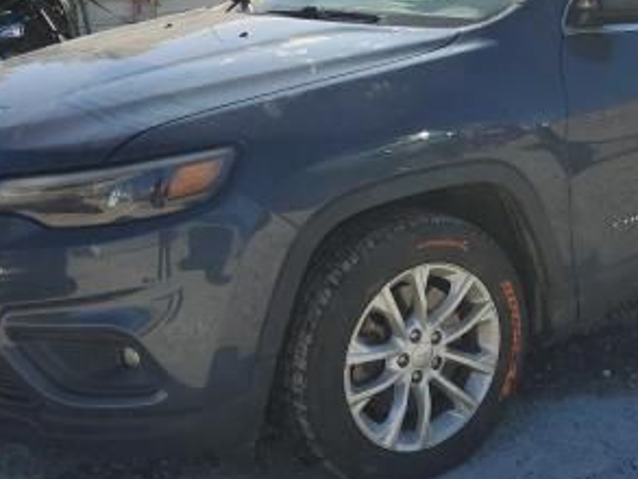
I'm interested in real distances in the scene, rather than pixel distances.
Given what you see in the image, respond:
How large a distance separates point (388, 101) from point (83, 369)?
1061 mm

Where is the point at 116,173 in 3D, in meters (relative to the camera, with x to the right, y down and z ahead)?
(-0.50, -0.17, 2.78)

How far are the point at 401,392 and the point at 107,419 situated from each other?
827 millimetres

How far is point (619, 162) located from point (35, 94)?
1766mm

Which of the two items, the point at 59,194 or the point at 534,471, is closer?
the point at 59,194

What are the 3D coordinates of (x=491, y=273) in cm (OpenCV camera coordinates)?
(51, 10, 323)

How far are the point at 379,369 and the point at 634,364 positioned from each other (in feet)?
4.18

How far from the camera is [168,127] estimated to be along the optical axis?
2.82 metres

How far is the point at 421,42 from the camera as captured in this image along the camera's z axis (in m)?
3.19

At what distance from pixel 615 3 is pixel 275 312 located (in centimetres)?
140

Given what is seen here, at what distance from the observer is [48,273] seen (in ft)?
9.18

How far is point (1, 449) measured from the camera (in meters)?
3.68

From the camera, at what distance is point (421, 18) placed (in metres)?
3.45

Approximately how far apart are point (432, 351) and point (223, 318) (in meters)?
0.69

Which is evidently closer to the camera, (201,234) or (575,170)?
(201,234)

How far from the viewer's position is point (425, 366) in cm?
320

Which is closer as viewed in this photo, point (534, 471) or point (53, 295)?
point (53, 295)

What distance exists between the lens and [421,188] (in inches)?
120

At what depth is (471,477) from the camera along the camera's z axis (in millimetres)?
3293

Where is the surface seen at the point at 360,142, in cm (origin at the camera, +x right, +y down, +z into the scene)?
(11, -26, 293)

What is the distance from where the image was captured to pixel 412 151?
300 centimetres
